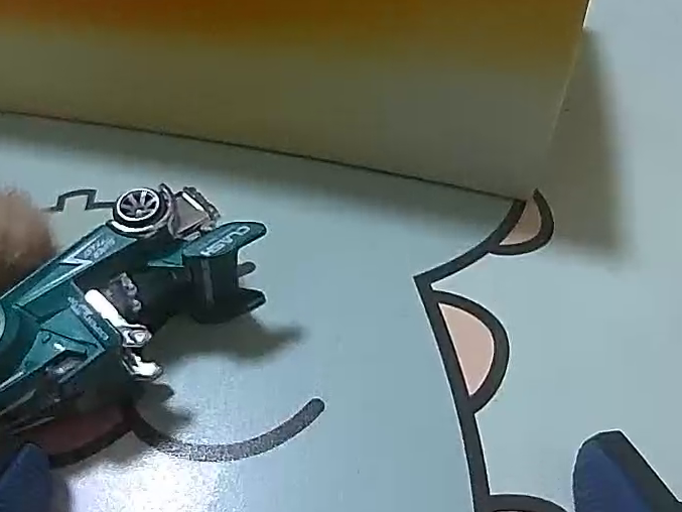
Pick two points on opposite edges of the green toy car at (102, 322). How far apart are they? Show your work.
Real span ≈ 3.2 cm
Edge pixels: (55, 255), (144, 383)
Span in the image = √((144 − 55)² + (383 − 255)²) = 156 px
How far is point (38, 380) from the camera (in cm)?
10.8
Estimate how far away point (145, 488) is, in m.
0.114
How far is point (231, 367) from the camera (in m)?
0.131
